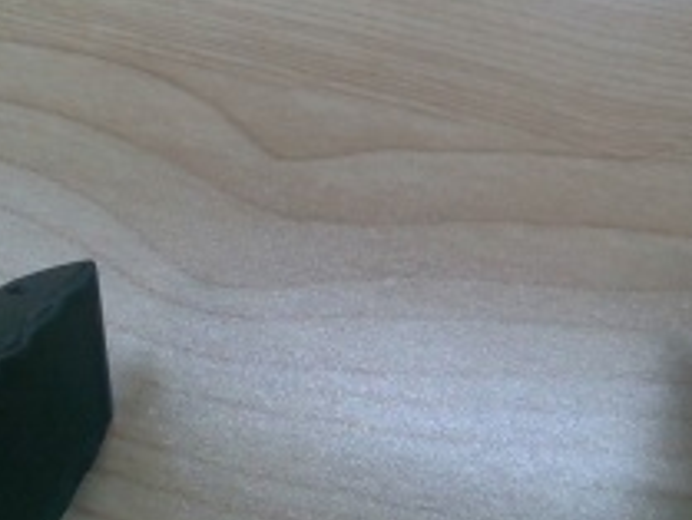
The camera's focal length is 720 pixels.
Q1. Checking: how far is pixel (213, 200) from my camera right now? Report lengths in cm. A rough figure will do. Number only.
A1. 12

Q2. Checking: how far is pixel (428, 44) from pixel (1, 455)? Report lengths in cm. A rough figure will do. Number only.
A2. 10

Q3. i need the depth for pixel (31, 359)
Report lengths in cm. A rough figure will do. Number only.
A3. 7

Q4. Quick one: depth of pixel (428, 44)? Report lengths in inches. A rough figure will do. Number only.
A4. 5

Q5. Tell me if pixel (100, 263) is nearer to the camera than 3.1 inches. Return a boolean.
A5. false

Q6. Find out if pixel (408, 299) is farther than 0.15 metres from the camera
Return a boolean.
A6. false

